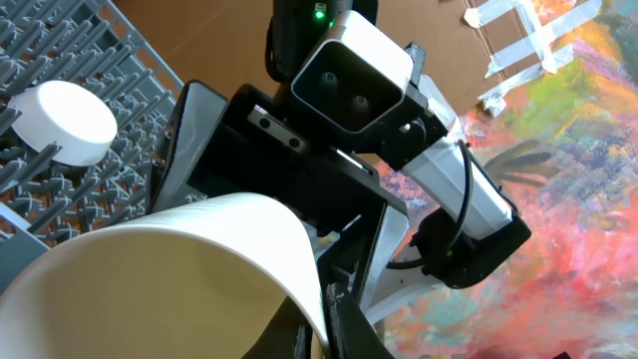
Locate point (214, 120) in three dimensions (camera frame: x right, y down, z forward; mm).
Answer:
(-50, -28, 153)

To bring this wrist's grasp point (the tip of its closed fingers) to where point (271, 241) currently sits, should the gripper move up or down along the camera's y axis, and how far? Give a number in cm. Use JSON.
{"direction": "up", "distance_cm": 1.8}

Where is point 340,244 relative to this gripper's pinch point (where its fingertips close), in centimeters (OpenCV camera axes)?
(1.4, 0.7, 10.7)

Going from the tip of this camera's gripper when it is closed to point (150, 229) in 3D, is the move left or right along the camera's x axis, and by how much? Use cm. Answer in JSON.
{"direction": "left", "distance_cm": 3.5}

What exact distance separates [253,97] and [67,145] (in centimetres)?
35.1

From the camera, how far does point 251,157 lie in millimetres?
191

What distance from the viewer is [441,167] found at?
31.8cm

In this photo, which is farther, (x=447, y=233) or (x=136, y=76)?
(x=136, y=76)

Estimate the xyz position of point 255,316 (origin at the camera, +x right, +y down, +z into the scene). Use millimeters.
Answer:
(-25, 52, 124)

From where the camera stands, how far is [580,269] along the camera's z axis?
118.8cm

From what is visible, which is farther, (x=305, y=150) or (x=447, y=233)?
(x=447, y=233)

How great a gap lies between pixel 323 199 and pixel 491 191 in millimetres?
252

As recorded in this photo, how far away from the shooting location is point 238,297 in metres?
0.124

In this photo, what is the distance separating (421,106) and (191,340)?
13.6 centimetres

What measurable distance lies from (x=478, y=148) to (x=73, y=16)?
41.63 inches

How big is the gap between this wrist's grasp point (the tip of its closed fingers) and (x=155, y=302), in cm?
5.7

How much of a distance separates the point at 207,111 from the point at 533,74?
1039 millimetres

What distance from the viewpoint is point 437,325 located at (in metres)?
1.304

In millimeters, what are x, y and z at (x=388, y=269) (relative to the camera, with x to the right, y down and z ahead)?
(95, 124, 451)

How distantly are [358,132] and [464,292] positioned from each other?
1.285 meters

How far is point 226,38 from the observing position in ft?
2.959

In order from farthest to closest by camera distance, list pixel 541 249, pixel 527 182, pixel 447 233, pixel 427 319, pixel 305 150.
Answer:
pixel 427 319
pixel 541 249
pixel 527 182
pixel 447 233
pixel 305 150

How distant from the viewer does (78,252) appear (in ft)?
0.257

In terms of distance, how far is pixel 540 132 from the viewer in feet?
3.217

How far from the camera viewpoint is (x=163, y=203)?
0.129 m

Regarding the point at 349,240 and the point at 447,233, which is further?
the point at 447,233

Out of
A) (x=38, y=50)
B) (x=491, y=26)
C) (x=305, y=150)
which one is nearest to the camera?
(x=305, y=150)
